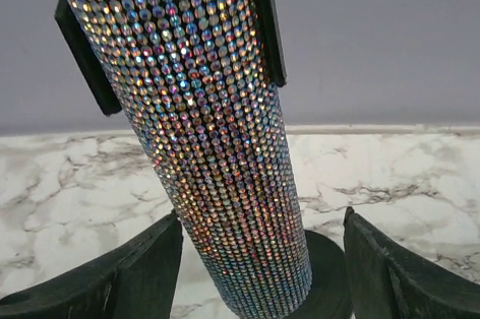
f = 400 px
lateral correction for the glitter-covered microphone located at [166, 16]: 1.4 centimeters to the left.
the glitter-covered microphone located at [166, 16] depth (from camera): 7.1 centimeters.
